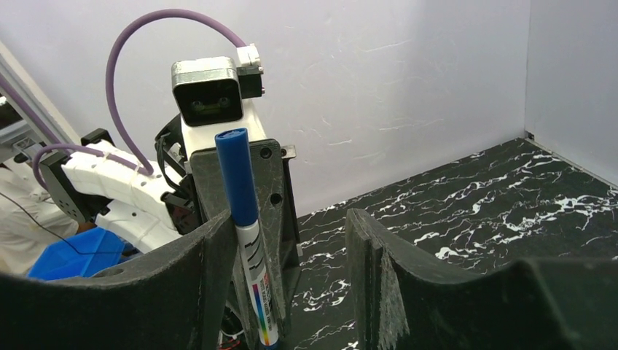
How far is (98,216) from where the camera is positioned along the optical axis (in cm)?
45.9

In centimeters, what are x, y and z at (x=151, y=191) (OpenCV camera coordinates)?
(-18.2, 1.5, 36.2)

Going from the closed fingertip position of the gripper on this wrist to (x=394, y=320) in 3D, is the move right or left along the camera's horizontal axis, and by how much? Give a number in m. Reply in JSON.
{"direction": "right", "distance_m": 0.029}

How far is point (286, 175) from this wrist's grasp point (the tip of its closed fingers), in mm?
78

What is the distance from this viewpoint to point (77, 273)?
79.4 centimetres

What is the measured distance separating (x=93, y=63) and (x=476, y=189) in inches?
32.95

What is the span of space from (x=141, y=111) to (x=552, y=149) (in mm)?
935

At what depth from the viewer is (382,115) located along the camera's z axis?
0.749 metres

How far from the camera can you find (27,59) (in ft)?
1.939

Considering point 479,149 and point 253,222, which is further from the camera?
point 479,149

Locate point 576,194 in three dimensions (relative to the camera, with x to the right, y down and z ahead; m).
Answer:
(0.517, 0.031, 0.605)

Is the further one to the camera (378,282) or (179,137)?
(179,137)

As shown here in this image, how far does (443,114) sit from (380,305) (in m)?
0.769

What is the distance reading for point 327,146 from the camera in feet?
2.528

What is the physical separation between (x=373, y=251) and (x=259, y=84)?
16.1 cm

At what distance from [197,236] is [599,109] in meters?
0.793

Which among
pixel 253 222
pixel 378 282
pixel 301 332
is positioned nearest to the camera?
pixel 378 282

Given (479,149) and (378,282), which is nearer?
(378,282)

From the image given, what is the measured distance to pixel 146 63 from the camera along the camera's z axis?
0.623 m

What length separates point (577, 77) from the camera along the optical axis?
62.4 centimetres

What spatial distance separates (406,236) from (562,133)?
434 millimetres

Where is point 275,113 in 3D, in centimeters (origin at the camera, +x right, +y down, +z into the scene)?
(-7.7, -14.6, 71.1)

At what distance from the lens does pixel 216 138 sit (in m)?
0.122

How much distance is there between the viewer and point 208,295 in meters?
0.103

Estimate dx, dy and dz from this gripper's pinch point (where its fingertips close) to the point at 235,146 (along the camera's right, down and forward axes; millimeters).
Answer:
(-20, -29, -27)

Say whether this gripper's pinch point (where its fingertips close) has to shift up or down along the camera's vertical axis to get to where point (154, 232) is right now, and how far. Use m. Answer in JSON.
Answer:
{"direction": "down", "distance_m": 0.066}

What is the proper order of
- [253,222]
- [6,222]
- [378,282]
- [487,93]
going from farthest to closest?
[6,222]
[487,93]
[253,222]
[378,282]
